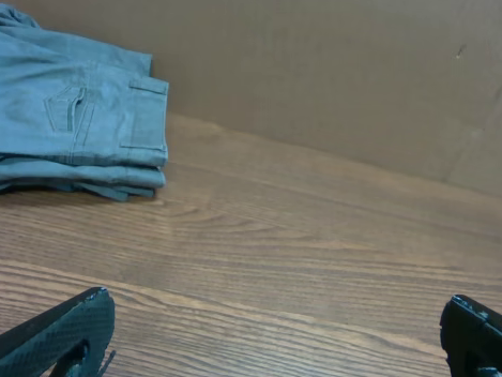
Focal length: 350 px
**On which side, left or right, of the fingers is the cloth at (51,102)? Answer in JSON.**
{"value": "left"}

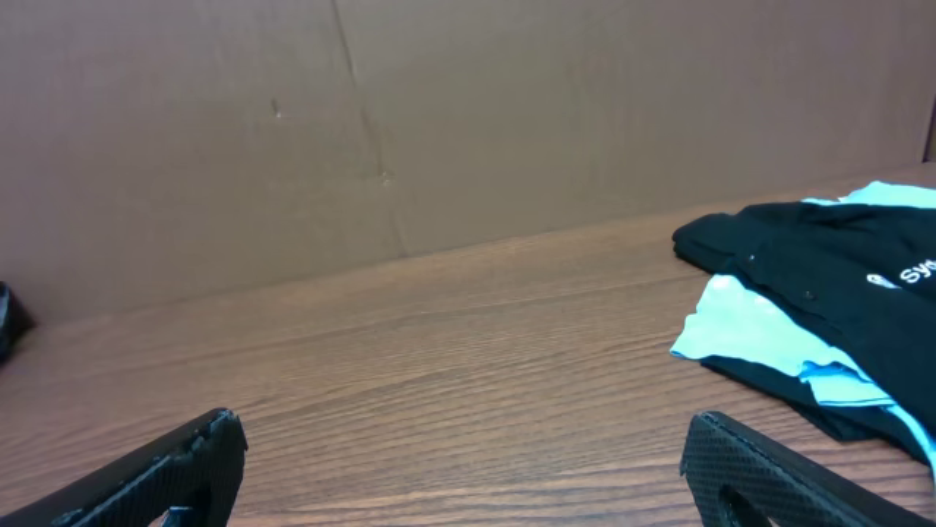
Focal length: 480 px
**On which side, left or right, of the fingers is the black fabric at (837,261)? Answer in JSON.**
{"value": "right"}

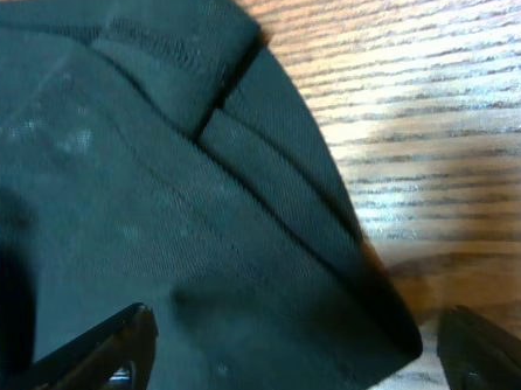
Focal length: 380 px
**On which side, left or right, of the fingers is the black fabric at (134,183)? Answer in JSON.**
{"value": "left"}

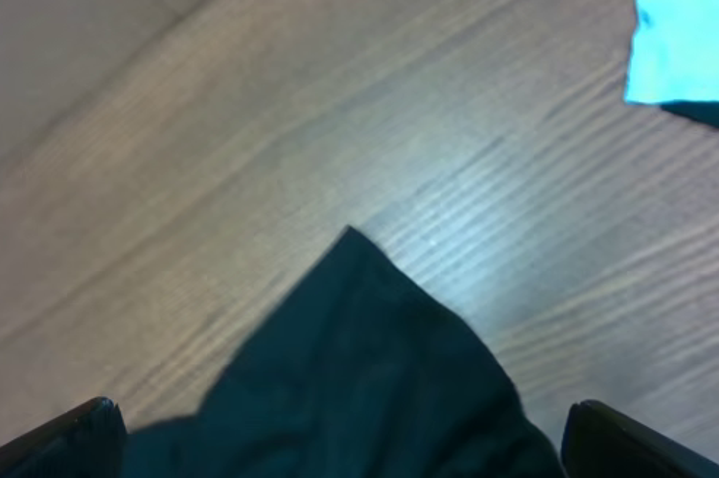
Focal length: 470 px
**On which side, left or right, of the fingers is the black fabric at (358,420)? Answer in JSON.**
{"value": "right"}

